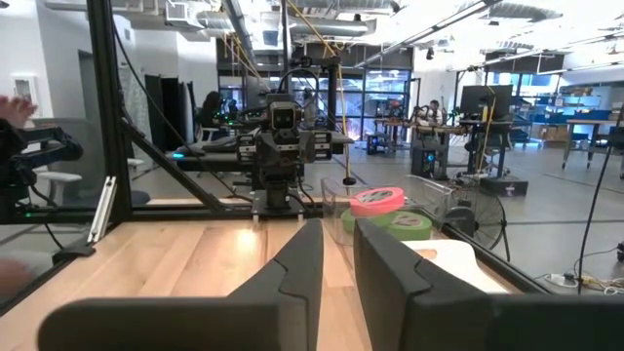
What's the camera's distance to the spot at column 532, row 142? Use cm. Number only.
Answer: 544.8
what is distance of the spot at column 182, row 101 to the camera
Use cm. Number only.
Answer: 362.8
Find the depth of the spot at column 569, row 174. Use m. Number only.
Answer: 4.909
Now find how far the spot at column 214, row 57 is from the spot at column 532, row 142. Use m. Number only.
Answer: 5.485
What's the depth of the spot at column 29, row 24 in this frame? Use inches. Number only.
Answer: 126.0
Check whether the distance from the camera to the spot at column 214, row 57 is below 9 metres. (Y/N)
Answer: Y
